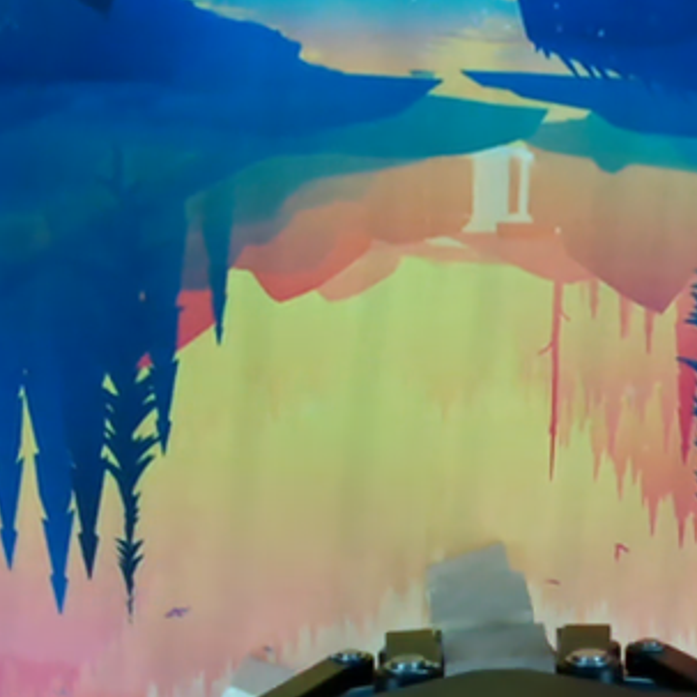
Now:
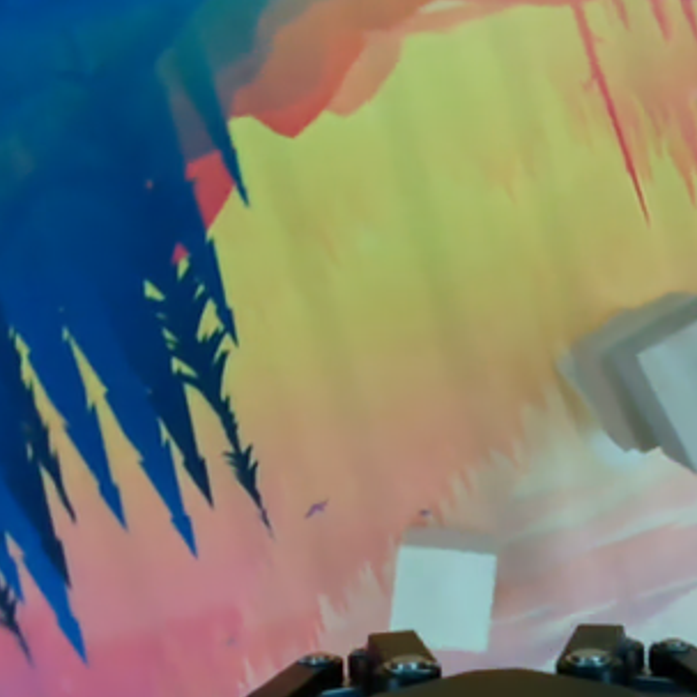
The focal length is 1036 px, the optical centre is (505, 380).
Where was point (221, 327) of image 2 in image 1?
[156, 435]
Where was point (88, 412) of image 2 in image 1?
[15, 464]
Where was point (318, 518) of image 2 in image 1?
[175, 621]
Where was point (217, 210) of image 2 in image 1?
[191, 338]
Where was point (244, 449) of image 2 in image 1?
[135, 542]
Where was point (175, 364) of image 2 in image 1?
[105, 451]
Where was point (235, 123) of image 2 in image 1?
[235, 273]
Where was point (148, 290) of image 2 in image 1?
[105, 382]
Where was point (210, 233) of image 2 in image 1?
[178, 355]
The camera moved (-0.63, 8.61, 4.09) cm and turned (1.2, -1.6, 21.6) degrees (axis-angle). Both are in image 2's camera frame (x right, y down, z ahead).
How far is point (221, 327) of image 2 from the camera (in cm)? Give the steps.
In image 1: (156, 435)
Lens distortion: small
With the camera's turn undone = (156, 435) rotated by (-1.2, 1.6, -21.6) degrees = (235, 574)
Shift in y = 574 - 327 = 247 px
Pixels from centre = 574 - 380 = 194 px
Depth = (focal length × move down - pixels from centre × move ahead) / shift = (1036 × 8.61 - 194 × 4.09) / 247 = (8919.96 - 793.46) / 247 = 8126.5 / 247 = 32.9 cm
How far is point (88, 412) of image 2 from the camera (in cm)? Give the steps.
In image 1: (15, 464)
Lens distortion: small
With the camera's turn undone = (15, 464) rotated by (-1.2, 1.6, -21.6) degrees = (116, 652)
Shift in y = 652 - 412 = 240 px
Pixels from centre = 652 - 380 = 272 px
Depth = (focal length × move down - pixels from centre × move ahead) / shift = (1036 × 8.61 - 272 × 4.09) / 240 = (8919.96 - 1112.48) / 240 = 7807.48 / 240 = 32.5 cm
